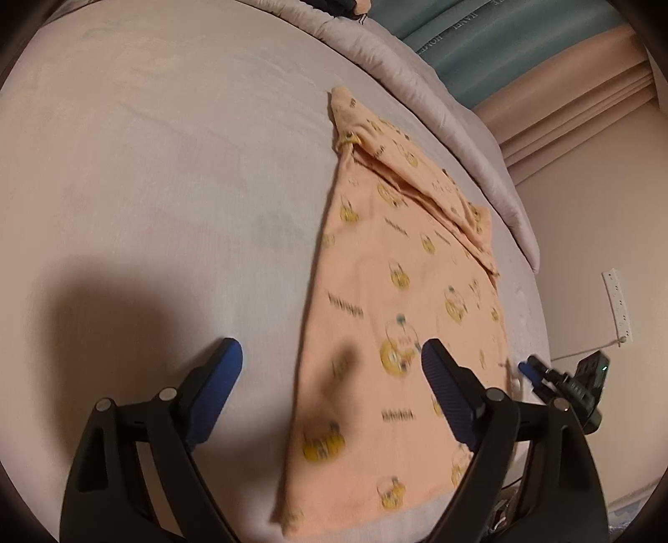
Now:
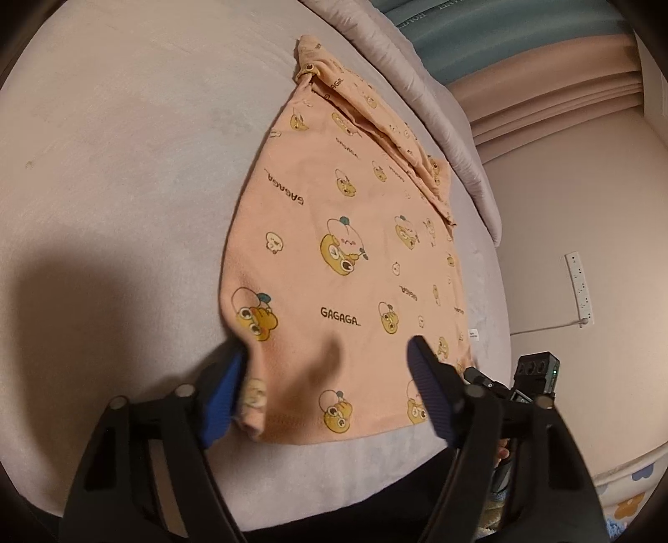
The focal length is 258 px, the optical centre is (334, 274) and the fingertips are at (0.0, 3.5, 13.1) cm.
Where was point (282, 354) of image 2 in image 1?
[348, 464]
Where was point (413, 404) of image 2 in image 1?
[457, 470]
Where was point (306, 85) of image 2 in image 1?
[348, 158]
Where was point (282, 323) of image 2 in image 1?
[348, 441]
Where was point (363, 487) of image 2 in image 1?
[409, 542]
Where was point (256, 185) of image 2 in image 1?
[317, 310]
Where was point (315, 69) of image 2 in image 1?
[355, 138]
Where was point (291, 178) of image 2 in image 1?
[349, 289]
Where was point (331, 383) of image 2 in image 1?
[389, 473]
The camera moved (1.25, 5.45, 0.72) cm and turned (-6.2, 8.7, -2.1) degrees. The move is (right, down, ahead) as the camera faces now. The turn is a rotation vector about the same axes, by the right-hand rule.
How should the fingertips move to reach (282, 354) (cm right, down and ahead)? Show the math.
Same point in image 1: (348, 464)
Lens distortion: too large to triangulate
Depth by eye ≈ 12.0 cm
Right of the camera ≈ -2.6 cm
Down from the camera ≈ 4.0 cm
From the fingertips = (right, down, depth) − fingertips = (-2.6, 4.0, 12.0) − (0.0, 3.5, 13.1) = (-2.6, 0.5, -1.1) cm
If I closed now, would that point be between the fingertips? maybe
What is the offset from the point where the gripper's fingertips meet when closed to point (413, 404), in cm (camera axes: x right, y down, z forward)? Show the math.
Same point in image 1: (457, 470)
Lens distortion: too large to triangulate
Depth by eye ≈ 19.0 cm
Right of the camera ≈ 6.6 cm
Down from the camera ≈ 11.1 cm
From the fingertips = (right, down, depth) − fingertips = (6.6, 11.1, 19.0) − (0.0, 3.5, 13.1) = (6.6, 7.6, 5.9) cm
If I closed now, would that point be between the fingertips? no
